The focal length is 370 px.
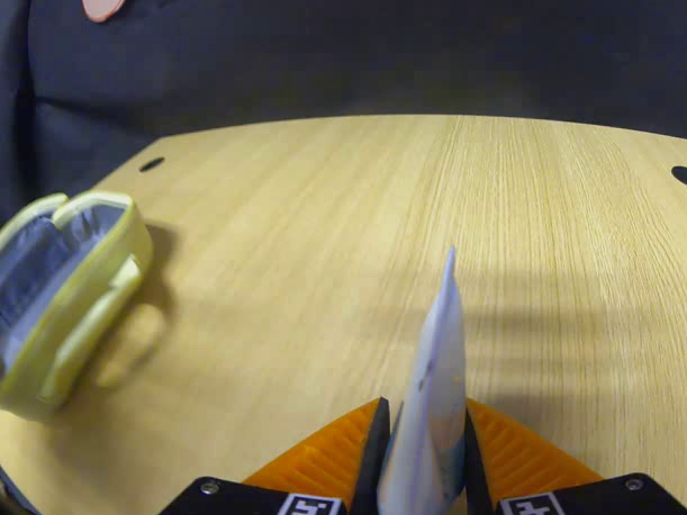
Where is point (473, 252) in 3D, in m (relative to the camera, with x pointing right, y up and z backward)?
(0.105, 0.005, -0.280)

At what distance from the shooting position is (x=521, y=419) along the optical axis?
173 millimetres

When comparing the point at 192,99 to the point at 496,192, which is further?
the point at 192,99

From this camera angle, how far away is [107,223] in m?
0.35

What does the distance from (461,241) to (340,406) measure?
180 millimetres

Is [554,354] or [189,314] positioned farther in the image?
[189,314]

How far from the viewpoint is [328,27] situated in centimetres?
40.9

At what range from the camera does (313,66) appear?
0.48 meters

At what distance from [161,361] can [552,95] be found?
576 mm

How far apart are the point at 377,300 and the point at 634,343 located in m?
0.19

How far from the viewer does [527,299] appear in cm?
23.3

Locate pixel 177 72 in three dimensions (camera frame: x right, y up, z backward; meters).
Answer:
(-0.328, 0.374, -0.534)

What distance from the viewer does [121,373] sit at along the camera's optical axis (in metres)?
0.27

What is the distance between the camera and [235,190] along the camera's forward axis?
44.9 centimetres

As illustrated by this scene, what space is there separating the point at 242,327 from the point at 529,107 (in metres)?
0.48

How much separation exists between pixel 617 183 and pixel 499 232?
0.17 metres

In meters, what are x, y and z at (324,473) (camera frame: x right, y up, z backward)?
(-0.010, -0.075, -0.093)

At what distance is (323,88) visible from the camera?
1.668 ft

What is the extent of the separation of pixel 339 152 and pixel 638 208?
370mm

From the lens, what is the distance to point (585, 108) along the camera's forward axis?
38.3 cm

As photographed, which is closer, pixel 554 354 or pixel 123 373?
pixel 554 354

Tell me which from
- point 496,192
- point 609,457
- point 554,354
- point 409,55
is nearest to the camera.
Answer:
point 609,457

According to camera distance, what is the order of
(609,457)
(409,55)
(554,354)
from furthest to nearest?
(409,55) > (554,354) > (609,457)
